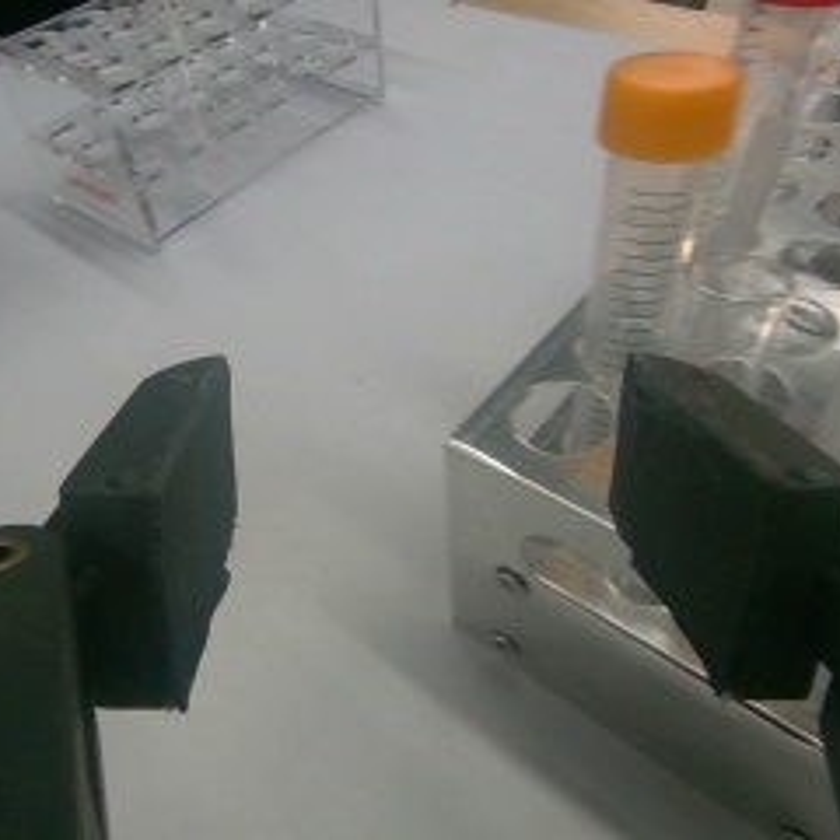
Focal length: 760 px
need width of the orange cap near (x=673, y=96)
It measures about 2.0 centimeters.
